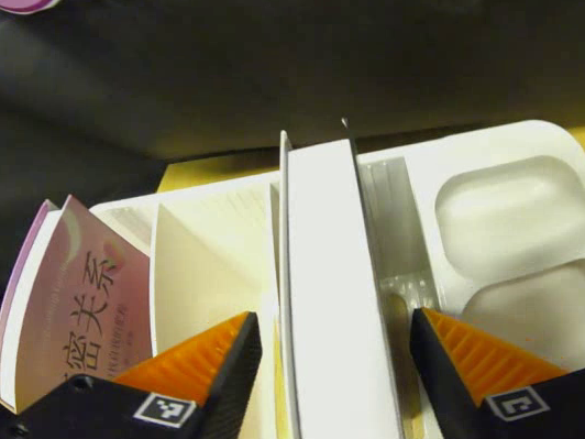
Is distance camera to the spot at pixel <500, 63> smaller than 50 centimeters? yes
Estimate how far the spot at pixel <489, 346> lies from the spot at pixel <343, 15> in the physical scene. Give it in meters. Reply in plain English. The distance of the spot at pixel <343, 15> from the spot at pixel <489, 346> is about 0.258 meters.
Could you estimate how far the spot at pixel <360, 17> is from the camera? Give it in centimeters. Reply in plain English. In camera coordinates, the spot at pixel <360, 17> has a depth of 22.2 centimeters.
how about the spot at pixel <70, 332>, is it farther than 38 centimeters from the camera no
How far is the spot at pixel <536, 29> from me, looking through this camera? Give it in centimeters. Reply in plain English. The spot at pixel <536, 29> appears at a camera distance of 20.6 centimeters.
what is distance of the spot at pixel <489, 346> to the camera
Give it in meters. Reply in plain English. Looking through the camera, the spot at pixel <489, 346> is about 0.104 meters away.
